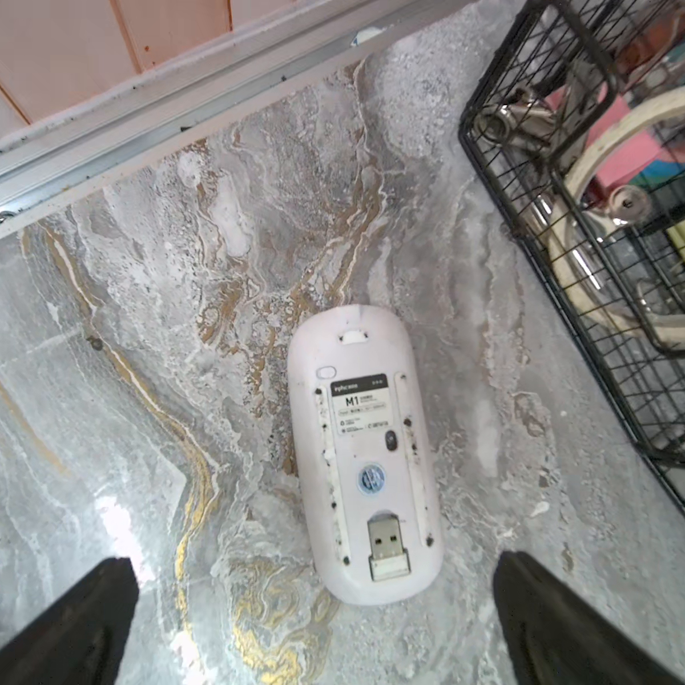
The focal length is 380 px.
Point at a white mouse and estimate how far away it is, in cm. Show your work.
Position in the image: (356, 407)
Opposite edges: (297, 465), (428, 444)
Size in the image = √((428 - 297)² + (465 - 444)²) = 133 px
Physical size ≈ 5.2 cm
Distance = focal length · physical size / size in the image = 380 · 5.2 / 133 = 14.9 cm
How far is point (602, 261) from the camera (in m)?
0.16
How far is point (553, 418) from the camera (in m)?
0.18
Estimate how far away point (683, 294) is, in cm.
19.6
